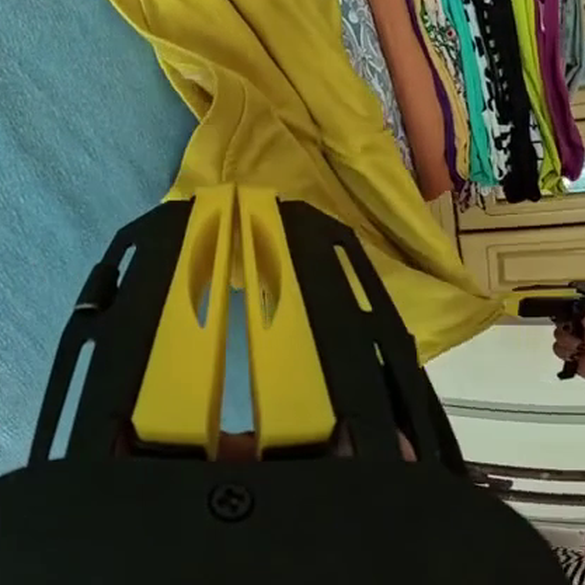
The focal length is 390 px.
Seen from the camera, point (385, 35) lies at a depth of 0.563 m.
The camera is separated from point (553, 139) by 0.556 m.
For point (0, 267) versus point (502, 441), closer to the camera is point (0, 267).
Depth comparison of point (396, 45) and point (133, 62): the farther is point (396, 45).
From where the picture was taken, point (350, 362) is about 0.080 m away.
